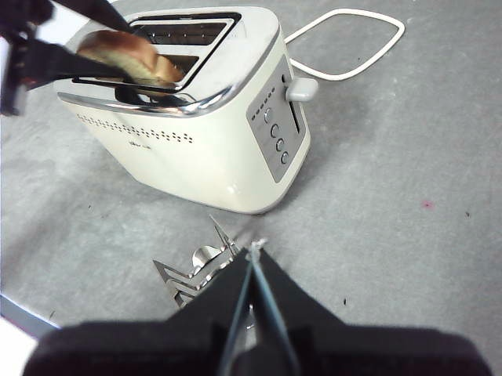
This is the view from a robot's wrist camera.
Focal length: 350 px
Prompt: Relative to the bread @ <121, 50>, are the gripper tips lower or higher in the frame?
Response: lower

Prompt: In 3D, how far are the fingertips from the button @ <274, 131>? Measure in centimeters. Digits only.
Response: 23.3

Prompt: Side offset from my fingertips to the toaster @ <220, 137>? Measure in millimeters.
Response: left: 31

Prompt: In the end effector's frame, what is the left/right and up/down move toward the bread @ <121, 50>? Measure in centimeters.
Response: left: 11.6 and up: 7.1

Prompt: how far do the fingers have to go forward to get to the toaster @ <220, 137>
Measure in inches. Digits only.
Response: 7.4

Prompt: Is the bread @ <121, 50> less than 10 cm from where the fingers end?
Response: nope

